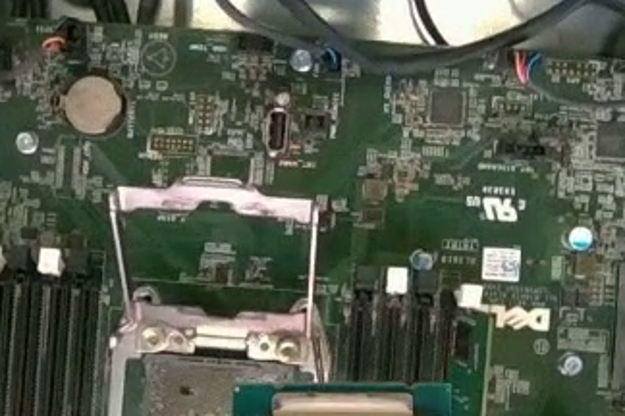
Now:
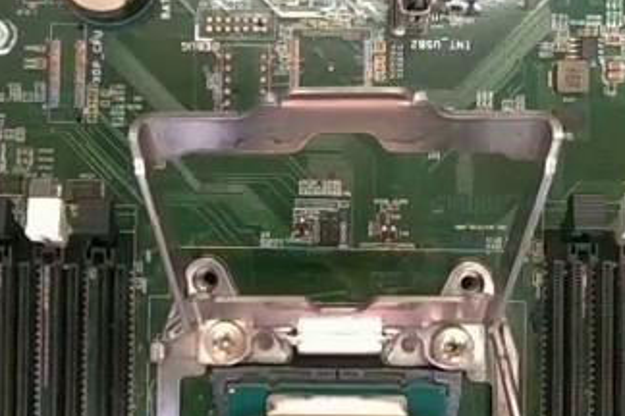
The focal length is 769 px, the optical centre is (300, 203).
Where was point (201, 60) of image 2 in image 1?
[150, 165]
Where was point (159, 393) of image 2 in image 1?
[112, 367]
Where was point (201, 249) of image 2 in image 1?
[143, 280]
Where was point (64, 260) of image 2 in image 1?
[59, 284]
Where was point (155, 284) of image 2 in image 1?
[114, 300]
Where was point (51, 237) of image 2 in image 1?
[52, 272]
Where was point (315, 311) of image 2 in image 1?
[207, 317]
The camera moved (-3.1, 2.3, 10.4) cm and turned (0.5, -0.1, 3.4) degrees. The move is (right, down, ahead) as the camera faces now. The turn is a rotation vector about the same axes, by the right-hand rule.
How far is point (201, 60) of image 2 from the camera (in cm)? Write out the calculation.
Same point in image 1: (150, 165)
Lens distortion: small
With the camera's turn undone = (150, 165) rotated by (-0.5, 0.1, -3.4) degrees = (150, 181)
Disparity in y = 181 - 60 = 121 px
Pixels from centre = 181 - 203 = -22 px
Depth = (focal length * move down - pixels from centre * move ahead) / disparity = (769 * 2.3 - (-22) * 10.4) / 121 = (1768.7 - (-228.8)) / 121 = 1997.5 / 121 = 16.5 cm
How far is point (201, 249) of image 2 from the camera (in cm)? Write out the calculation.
Same point in image 1: (143, 280)
Lens distortion: small
With the camera's turn undone = (143, 280) rotated by (-0.5, 0.1, -3.4) degrees = (149, 296)
Disparity in x = 149 - 201 = -52 px
Pixels from centre = 149 - 300 = -151 px
Depth = (focal length * move right - pixels from centre * move ahead) / disparity = (769 * (-3.1) - (-151) * 10.4) / (-52) = (-2383.9 - (-1570.4)) / (-52) = -813.5 / (-52) = 15.6 cm
